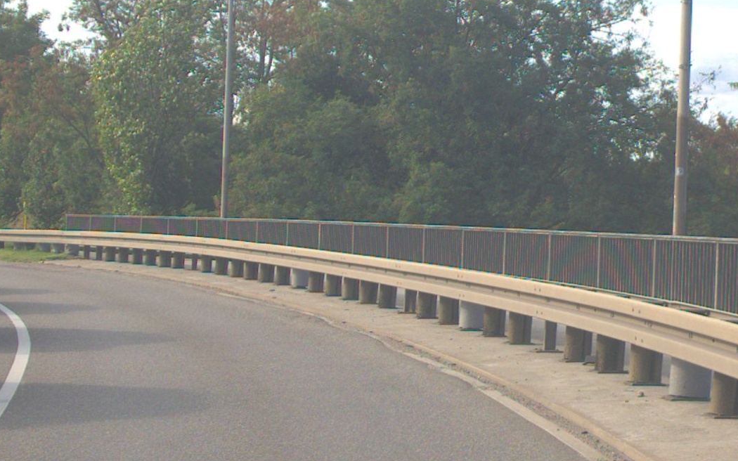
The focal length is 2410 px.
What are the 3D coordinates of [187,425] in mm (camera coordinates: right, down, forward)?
(-1176, 1258, 15670)

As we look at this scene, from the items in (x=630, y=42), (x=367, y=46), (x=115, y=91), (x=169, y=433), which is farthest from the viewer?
(x=115, y=91)

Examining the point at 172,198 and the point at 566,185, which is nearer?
the point at 566,185

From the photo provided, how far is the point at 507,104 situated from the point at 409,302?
2643 cm

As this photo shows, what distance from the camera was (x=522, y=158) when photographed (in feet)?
187

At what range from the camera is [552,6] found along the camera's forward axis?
5885cm

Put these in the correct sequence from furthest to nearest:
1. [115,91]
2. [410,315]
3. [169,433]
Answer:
[115,91]
[410,315]
[169,433]

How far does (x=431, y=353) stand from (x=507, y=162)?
35.0 m

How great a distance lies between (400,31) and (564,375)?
3867cm

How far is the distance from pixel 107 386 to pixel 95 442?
4298 mm

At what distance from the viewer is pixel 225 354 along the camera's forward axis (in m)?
22.8

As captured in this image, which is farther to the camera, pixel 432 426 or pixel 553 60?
pixel 553 60

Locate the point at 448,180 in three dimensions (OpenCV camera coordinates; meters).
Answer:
(1.84, -1.15, 55.79)

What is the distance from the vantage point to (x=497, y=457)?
1388 centimetres

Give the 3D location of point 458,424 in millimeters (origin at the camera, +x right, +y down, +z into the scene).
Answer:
(589, 1269, 15829)

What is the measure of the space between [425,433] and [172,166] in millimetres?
49504

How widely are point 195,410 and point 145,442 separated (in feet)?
6.61

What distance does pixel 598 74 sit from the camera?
57.7 m

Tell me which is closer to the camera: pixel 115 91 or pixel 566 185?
pixel 566 185

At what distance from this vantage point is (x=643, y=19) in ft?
198

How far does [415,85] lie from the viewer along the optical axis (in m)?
57.6

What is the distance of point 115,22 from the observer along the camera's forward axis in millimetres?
69084

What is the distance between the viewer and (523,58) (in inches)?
2234
